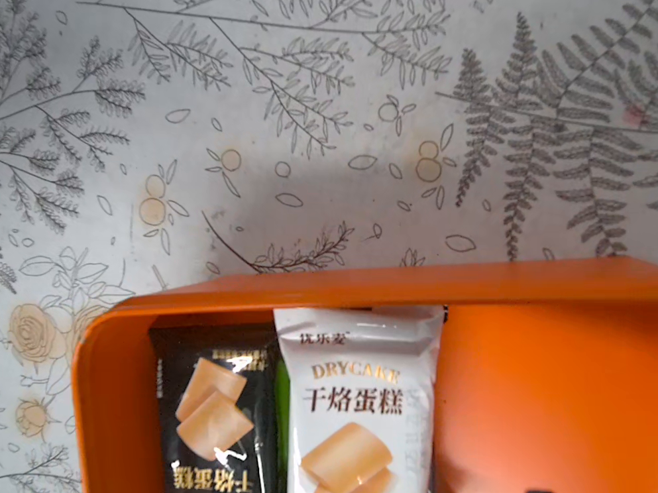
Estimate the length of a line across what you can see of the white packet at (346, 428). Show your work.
Real span ≈ 4.5 cm
Endpoints: (288, 429), (432, 428)
Span in the image = √((432 - 288)² + (429 - 428)²) = 144 px
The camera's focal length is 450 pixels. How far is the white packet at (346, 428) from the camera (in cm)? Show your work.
Depth = focal length · real span / span in the image = 450 · 4.5 / 144 = 14.1 cm
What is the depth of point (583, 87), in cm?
14.4
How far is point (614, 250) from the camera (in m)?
0.146
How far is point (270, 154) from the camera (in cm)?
17.3
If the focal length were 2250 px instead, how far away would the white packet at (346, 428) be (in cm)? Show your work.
Depth = focal length · real span / span in the image = 2250 · 4.5 / 144 = 70.3 cm
